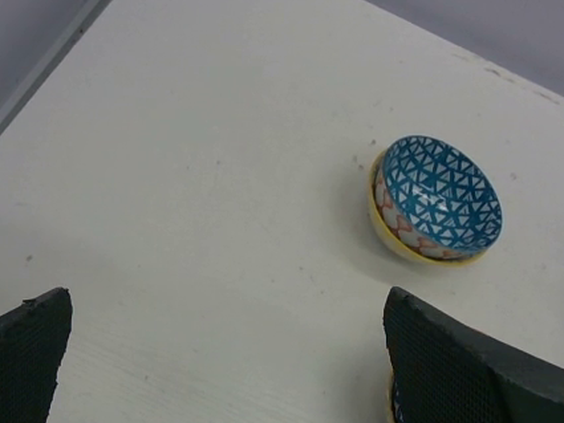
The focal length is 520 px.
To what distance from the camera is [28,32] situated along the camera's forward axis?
1.626 ft

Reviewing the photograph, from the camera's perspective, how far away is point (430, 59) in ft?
2.06

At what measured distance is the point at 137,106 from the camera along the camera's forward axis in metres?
0.48

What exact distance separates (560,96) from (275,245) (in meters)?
0.45

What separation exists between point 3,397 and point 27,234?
12.75 inches

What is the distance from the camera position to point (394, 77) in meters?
0.60

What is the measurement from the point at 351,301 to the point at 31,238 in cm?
26.9

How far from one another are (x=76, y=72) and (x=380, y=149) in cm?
30.7

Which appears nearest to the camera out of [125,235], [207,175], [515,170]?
[125,235]

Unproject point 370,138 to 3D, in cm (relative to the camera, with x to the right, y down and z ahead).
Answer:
(9.1, -7.5, 54.4)

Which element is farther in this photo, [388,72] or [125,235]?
[388,72]

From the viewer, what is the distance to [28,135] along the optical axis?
439 millimetres

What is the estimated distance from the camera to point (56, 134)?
0.45 m

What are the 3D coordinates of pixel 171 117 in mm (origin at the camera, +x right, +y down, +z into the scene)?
(-104, -89, 488)

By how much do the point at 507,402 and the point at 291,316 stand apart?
356 millimetres

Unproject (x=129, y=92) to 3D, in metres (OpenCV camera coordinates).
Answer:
(-0.145, -0.113, 0.488)

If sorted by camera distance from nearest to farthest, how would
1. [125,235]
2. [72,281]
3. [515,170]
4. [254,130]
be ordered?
1. [72,281]
2. [125,235]
3. [254,130]
4. [515,170]

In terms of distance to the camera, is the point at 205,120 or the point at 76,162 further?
the point at 205,120

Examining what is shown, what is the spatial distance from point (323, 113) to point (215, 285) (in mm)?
224

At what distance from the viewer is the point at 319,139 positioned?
524mm

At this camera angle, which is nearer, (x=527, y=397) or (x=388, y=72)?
(x=527, y=397)

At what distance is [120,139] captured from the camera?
1.514 ft

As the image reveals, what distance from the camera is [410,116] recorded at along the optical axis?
575 millimetres
